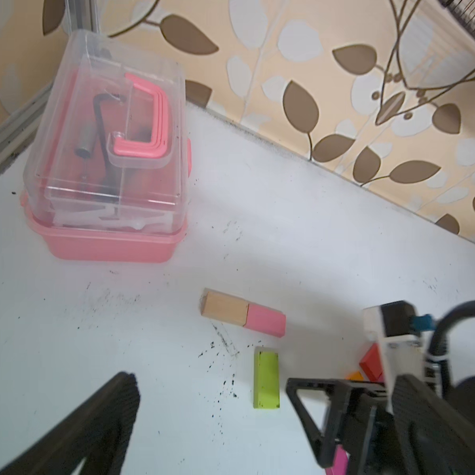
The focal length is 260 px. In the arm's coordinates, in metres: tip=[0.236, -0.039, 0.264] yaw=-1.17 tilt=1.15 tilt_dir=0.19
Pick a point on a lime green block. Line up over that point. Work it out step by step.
Lime green block: pixel (266, 358)
Spot straight below the gripper: (163, 423)
Gap right in the image: about 0.114 m
Gap up in the image: about 0.068 m
Image right, in the arm's axes = (cos(yaw), sin(yaw)) = (cos(-1.17), sin(-1.17)) = (0.390, -0.921)
Image up, in the arm's axes = (-sin(yaw), cos(yaw)) = (0.921, 0.390)
Move = gap right * image right + gap up * image up = 0.114 * (0.390, -0.921) + 0.068 * (0.921, 0.390) = (0.107, -0.078) m
New position = tip + move = (0.236, -0.039) + (0.107, -0.078) = (0.343, -0.117) m
Length of the move = sqrt(0.107^2 + (-0.078)^2) = 0.132 m
Lined up before the move (within 0.02 m)? 0.132 >= 0.02, so no
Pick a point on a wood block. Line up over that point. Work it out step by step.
Wood block: pixel (224, 307)
Spot straight below the gripper: (163, 423)
Gap right in the image: about 0.050 m
Gap up in the image: about 0.122 m
Image right, in the arm's axes = (cos(yaw), sin(yaw)) = (cos(-1.17), sin(-1.17)) = (0.390, -0.921)
Image up, in the arm's axes = (-sin(yaw), cos(yaw)) = (0.921, 0.390)
Move = gap right * image right + gap up * image up = 0.050 * (0.390, -0.921) + 0.122 * (0.921, 0.390) = (0.132, 0.002) m
New position = tip + move = (0.236, -0.039) + (0.132, 0.002) = (0.368, -0.037) m
Length of the move = sqrt(0.132^2 + 0.002^2) = 0.132 m
Lined up before the move (within 0.02 m)? 0.132 >= 0.02, so no
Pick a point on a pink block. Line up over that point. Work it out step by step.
Pink block: pixel (266, 320)
Spot straight below the gripper: (163, 423)
Gap right in the image: about 0.112 m
Gap up in the image: about 0.115 m
Image right, in the arm's axes = (cos(yaw), sin(yaw)) = (cos(-1.17), sin(-1.17)) = (0.390, -0.921)
Image up, in the arm's axes = (-sin(yaw), cos(yaw)) = (0.921, 0.390)
Move = gap right * image right + gap up * image up = 0.112 * (0.390, -0.921) + 0.115 * (0.921, 0.390) = (0.150, -0.058) m
New position = tip + move = (0.236, -0.039) + (0.150, -0.058) = (0.386, -0.097) m
Length of the move = sqrt(0.150^2 + (-0.058)^2) = 0.161 m
Lined up before the move (within 0.02 m)? 0.161 >= 0.02, so no
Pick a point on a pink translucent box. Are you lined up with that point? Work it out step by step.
Pink translucent box: pixel (105, 177)
Spot straight below the gripper: (163, 423)
Gap right in the image: about -0.115 m
Gap up in the image: about 0.190 m
Image right, in the arm's axes = (cos(yaw), sin(yaw)) = (cos(-1.17), sin(-1.17)) = (0.390, -0.921)
Image up, in the arm's axes = (-sin(yaw), cos(yaw)) = (0.921, 0.390)
Move = gap right * image right + gap up * image up = -0.115 * (0.390, -0.921) + 0.190 * (0.921, 0.390) = (0.130, 0.180) m
New position = tip + move = (0.236, -0.039) + (0.130, 0.180) = (0.366, 0.141) m
Length of the move = sqrt(0.130^2 + 0.180^2) = 0.222 m
Lined up (within 0.02 m)? 0.222 >= 0.02, so no
